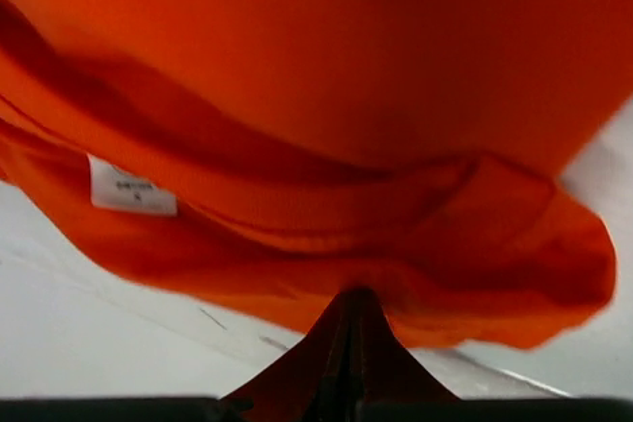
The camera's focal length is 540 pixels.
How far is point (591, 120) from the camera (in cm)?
12.2
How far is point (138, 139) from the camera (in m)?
0.141
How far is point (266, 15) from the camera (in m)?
0.110
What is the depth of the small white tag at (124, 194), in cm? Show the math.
Real size ≈ 2.6 cm
Endpoints: (90, 179), (170, 215)
Size in pixels = √((170 − 90)² + (215 − 179)²) = 88 px
Distance = focal length × real size / size in pixels = 540 × 2.6 / 88 = 16.0 cm
